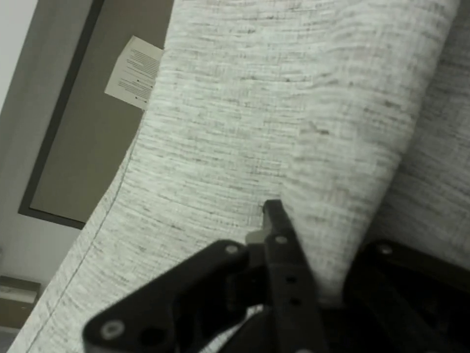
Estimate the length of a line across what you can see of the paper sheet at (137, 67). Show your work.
Actual size ≈ 28.4 cm
Endpoints: (124, 101), (147, 42)
Apparent size = √((147 - 124)² + (101 - 42)²) = 63 px
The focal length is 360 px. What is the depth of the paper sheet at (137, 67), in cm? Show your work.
Depth = focal length × actual size / apparent size = 360 × 28.4 / 63 = 162.3 cm
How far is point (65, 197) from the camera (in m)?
1.705
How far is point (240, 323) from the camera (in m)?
0.120
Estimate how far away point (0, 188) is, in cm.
160.8
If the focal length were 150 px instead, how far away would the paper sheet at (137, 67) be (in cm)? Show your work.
Depth = focal length × actual size / apparent size = 150 × 28.4 / 63 = 67.6 cm
